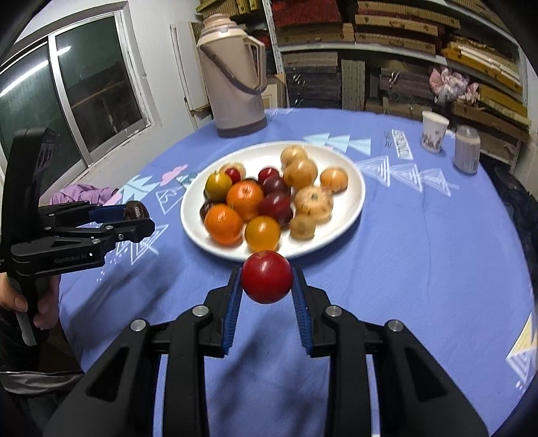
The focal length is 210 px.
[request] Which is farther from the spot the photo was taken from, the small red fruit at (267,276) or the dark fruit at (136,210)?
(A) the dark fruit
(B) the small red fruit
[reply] A
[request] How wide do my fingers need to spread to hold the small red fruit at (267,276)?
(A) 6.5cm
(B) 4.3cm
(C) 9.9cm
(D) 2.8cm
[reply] D
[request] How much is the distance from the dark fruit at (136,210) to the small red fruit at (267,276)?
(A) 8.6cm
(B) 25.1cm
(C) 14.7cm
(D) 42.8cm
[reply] C
